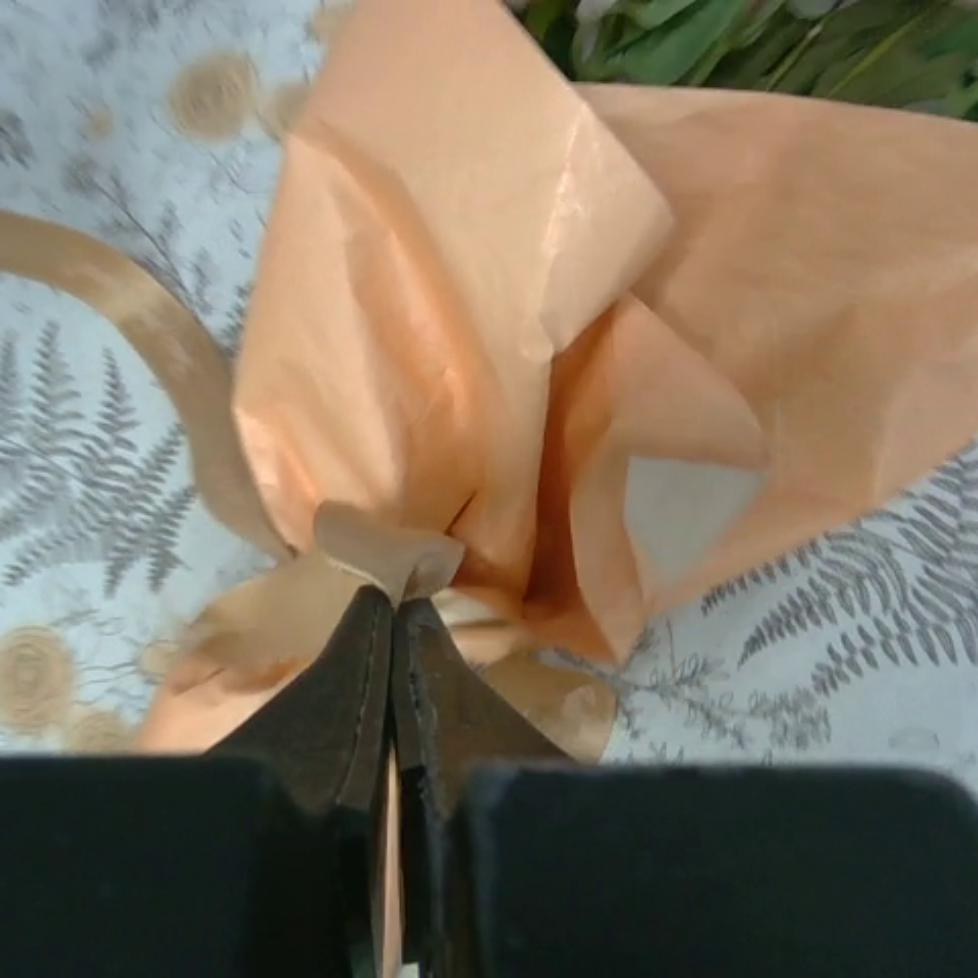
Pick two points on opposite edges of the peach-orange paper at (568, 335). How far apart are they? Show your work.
Real size ≈ 17.7 cm
Edges: (262, 261), (973, 433)
Apparent size = √((973 − 262)² + (433 − 261)²) = 732 px
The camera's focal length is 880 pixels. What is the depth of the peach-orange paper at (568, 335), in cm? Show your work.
Depth = focal length × real size ÷ apparent size = 880 × 17.7 ÷ 732 = 21.3 cm
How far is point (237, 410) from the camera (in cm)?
25.9
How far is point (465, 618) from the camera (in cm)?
23.0
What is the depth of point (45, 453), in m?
0.344
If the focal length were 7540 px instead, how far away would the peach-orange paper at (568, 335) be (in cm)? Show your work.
Depth = focal length × real size ÷ apparent size = 7540 × 17.7 ÷ 732 = 182.3 cm
